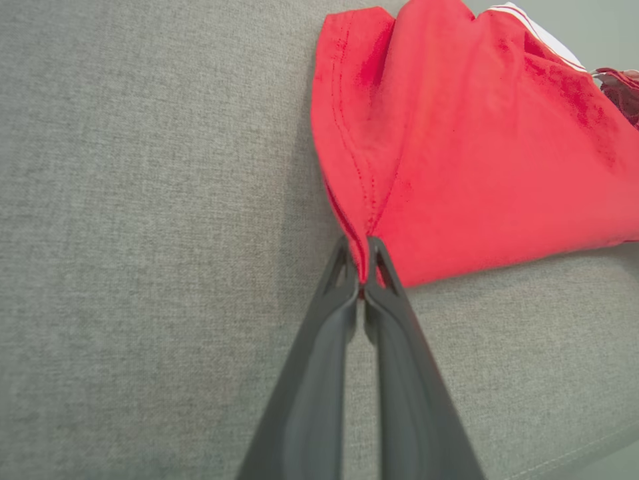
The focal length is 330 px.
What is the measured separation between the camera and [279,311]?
132 millimetres

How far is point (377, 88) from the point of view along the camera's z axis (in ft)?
0.635

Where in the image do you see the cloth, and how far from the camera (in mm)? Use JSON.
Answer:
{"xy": [477, 147], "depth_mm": 200}

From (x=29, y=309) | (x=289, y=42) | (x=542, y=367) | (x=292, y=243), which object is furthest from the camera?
(x=289, y=42)

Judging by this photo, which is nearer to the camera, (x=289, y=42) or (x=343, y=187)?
(x=343, y=187)

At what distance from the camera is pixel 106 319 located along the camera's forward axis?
11.3cm

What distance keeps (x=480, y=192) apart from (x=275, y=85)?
0.434ft

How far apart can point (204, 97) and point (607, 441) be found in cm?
30.1

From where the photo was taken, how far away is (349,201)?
0.125 m

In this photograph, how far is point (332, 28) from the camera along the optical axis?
20.3 centimetres

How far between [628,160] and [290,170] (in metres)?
0.287

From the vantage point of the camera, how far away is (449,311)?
16.0 centimetres

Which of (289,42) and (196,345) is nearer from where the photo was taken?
(196,345)

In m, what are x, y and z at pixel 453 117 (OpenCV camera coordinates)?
(0.086, -0.079, 0.200)

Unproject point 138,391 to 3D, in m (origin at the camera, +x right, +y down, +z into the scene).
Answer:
(-0.058, 0.049, 0.110)

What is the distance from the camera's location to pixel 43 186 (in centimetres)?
11.9

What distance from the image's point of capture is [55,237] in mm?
115

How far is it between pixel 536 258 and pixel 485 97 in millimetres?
120
